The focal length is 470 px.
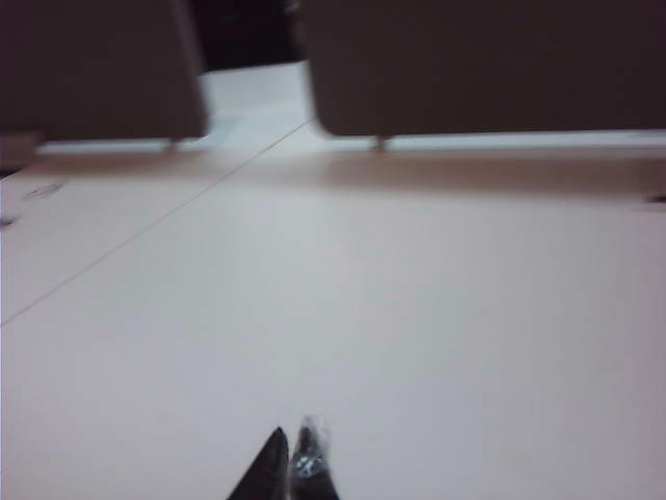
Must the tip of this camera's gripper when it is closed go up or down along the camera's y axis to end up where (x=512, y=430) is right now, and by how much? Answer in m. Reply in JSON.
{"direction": "down", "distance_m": 0.061}

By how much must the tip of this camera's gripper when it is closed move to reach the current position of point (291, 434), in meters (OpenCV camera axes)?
(-0.019, 0.072, 0.183)

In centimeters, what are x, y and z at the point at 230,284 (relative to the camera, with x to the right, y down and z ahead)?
(-9.9, 3.3, 43.0)

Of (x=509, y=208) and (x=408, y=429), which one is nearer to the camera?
(x=408, y=429)

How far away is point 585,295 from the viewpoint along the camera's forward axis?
0.338 metres

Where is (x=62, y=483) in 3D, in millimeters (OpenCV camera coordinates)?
(-161, 137, 275)

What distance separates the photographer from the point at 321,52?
24.27 inches

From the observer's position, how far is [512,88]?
0.537 metres

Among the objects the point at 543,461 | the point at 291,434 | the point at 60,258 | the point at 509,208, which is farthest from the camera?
the point at 60,258

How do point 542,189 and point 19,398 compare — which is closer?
point 19,398

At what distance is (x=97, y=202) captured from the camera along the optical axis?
2.222 ft

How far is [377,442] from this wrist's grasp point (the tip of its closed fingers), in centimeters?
18.6

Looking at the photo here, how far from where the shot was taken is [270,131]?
2.766ft

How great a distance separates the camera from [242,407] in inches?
11.92

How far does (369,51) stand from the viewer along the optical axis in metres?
0.587

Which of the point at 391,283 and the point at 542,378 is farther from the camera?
the point at 391,283

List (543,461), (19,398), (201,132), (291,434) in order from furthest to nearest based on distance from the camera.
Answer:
1. (201,132)
2. (19,398)
3. (291,434)
4. (543,461)

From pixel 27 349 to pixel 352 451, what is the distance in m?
0.300

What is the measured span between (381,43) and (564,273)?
362 millimetres

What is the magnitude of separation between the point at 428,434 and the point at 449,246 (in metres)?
0.197

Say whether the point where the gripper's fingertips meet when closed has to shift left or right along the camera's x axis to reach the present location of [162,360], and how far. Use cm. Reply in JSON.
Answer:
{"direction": "left", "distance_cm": 12.3}

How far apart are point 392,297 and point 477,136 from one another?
36.2 centimetres

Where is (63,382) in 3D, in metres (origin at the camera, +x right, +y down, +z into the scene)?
(-0.204, 0.100, 0.353)

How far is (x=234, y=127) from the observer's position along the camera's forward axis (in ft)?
2.999

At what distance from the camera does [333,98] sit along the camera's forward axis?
2.112 feet

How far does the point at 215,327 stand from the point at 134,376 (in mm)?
67

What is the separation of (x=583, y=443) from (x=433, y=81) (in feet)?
1.462
